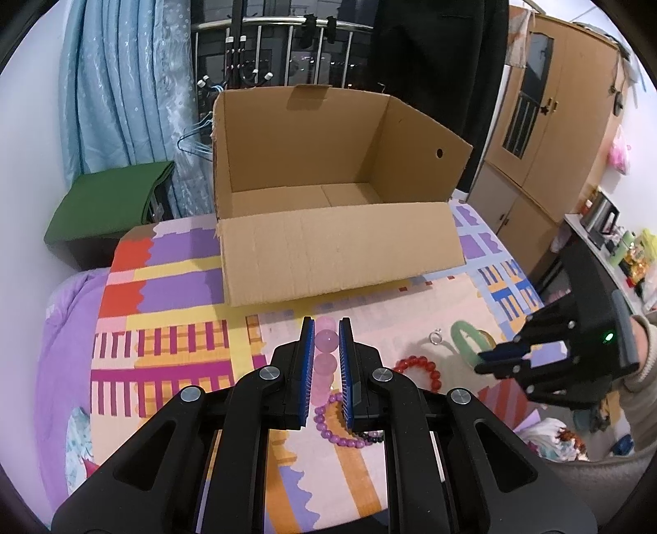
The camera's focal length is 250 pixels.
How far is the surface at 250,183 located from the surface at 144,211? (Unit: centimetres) Estimated: 36.9 centimetres.
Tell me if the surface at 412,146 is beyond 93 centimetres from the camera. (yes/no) No
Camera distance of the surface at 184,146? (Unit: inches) Its depth is about 27.7 inches.
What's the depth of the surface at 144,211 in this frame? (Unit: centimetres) The depth is 56.4 centimetres.
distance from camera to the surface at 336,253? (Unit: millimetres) 269 millimetres.
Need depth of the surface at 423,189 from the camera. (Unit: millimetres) Maybe 376 millimetres.
